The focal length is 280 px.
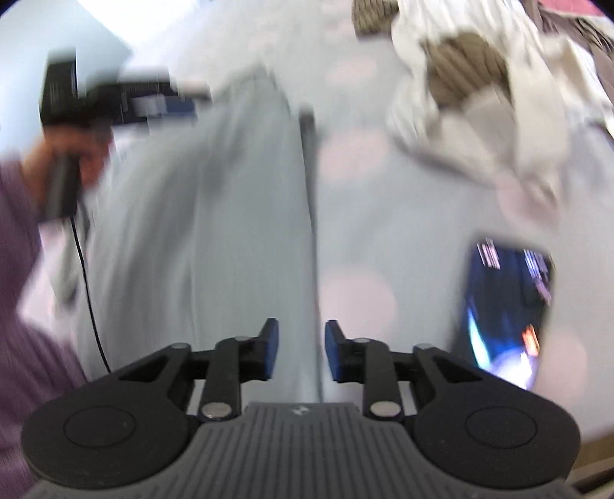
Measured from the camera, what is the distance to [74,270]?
0.444 metres

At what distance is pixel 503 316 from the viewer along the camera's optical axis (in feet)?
0.545

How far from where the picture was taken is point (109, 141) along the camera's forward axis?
0.230 m

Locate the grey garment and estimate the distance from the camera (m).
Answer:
(230,214), 0.304 m

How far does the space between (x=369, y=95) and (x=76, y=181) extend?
323mm

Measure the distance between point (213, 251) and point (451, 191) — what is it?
0.237 meters

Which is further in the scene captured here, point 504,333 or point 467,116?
point 467,116

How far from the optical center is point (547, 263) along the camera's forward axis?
0.162 metres

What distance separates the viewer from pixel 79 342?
36.7 centimetres

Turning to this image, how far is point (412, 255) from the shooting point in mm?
215

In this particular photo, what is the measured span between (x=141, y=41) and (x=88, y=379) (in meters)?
3.032

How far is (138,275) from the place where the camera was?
0.339m

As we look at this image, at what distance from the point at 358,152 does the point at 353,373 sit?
0.229 meters

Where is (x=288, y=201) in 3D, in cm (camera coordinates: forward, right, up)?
(27.9, -1.3, 5.6)

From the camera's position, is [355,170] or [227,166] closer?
[355,170]

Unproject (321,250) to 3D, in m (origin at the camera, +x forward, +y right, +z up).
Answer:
(0.249, 0.017, 0.008)

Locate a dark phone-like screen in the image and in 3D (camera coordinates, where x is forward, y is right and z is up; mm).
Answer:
(506,311), at (166, 147, -38)

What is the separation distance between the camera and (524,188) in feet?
0.615

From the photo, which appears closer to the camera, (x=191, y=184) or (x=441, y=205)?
(x=441, y=205)
